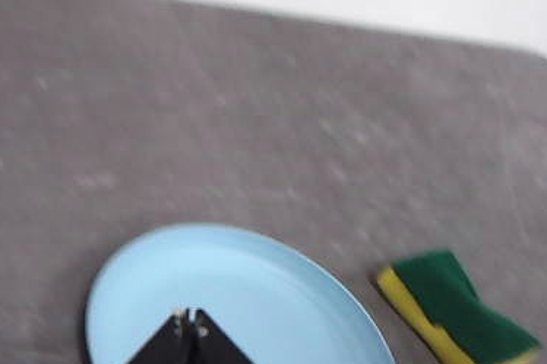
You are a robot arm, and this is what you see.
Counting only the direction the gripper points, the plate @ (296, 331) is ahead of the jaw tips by 271 mm.
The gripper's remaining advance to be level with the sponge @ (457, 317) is 293 mm.
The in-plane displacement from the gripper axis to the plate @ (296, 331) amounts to 72 mm to the right and 168 mm down.
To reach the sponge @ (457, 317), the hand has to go right.
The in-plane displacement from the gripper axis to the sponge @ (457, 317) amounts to 187 mm to the right and 170 mm down.
